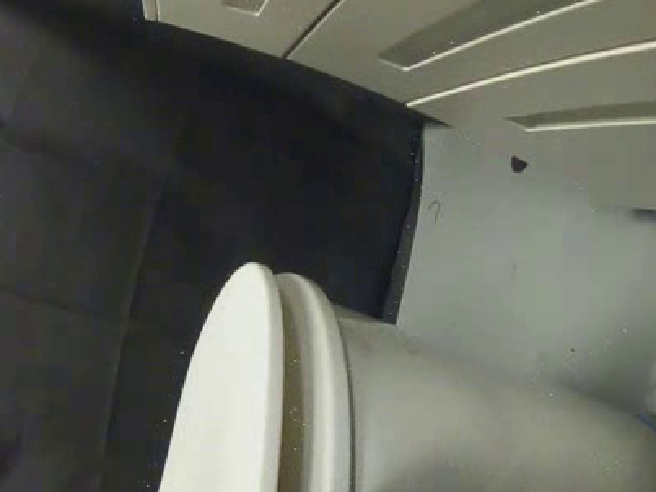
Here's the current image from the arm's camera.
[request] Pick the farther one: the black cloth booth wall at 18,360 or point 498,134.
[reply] black cloth booth wall at 18,360
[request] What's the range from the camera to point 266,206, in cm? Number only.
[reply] 109.1
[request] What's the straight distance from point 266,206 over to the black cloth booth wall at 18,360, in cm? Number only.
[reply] 61.3
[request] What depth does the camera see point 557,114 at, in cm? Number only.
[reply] 36.7
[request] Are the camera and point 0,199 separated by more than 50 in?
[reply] No
